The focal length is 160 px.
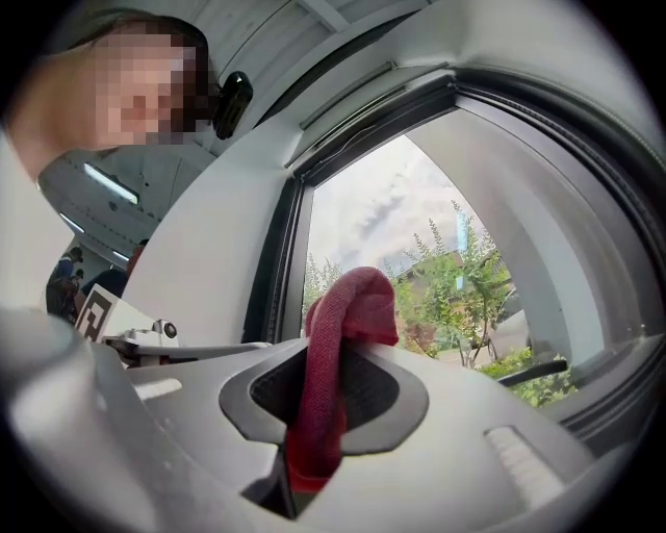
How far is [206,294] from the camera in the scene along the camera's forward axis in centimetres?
25.1

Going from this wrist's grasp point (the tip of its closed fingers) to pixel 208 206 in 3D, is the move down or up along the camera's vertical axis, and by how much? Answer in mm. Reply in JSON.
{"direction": "up", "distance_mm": 187}

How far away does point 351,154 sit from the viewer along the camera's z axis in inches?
20.19

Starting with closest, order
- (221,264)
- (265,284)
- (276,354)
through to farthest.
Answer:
(276,354)
(221,264)
(265,284)

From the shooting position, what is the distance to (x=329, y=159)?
512 mm

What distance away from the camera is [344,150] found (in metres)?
0.482

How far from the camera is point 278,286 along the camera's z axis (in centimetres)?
34.9

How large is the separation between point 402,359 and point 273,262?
0.373 meters

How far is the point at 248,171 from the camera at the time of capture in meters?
0.424

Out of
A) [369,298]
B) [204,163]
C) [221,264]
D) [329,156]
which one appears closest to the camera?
[369,298]

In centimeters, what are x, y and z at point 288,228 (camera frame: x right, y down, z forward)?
(-12.7, -10.2, 43.5)

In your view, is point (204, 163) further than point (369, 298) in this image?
Yes

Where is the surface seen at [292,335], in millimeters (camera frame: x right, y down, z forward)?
(-89, 159, 327)

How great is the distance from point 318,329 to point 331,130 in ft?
2.088

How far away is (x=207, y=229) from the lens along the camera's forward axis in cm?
28.6

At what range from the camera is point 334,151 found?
492 millimetres

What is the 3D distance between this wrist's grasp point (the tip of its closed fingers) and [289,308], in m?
0.262

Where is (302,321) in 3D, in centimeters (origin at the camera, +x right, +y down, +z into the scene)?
(-7.4, 13.8, 36.4)

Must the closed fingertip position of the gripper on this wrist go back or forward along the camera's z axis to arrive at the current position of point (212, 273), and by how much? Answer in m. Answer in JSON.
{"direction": "forward", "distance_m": 0.166}

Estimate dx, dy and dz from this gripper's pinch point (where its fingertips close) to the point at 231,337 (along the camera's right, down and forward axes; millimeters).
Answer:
(-191, 91, 153)

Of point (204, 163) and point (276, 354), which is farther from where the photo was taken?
point (204, 163)

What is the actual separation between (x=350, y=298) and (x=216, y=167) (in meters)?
0.502

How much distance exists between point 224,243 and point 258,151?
422 millimetres

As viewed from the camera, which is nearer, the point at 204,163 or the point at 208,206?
the point at 208,206

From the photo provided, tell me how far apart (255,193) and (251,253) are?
20.5 centimetres

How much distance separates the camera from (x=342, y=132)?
1.476 ft

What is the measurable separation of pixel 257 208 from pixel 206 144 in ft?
5.591
